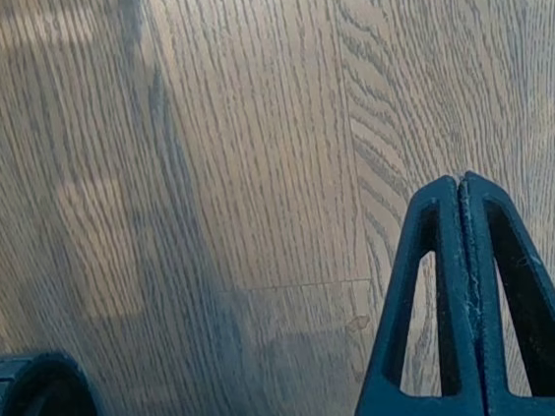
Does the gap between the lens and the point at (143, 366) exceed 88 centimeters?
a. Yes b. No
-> b
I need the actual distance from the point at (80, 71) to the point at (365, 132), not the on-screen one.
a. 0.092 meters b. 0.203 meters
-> b
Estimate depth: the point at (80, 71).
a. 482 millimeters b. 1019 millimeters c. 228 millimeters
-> a
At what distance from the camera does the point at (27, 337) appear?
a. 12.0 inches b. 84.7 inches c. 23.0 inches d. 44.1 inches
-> c
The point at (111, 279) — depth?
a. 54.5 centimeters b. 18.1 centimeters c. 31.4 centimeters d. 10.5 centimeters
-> a
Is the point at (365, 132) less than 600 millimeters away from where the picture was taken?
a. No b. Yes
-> b
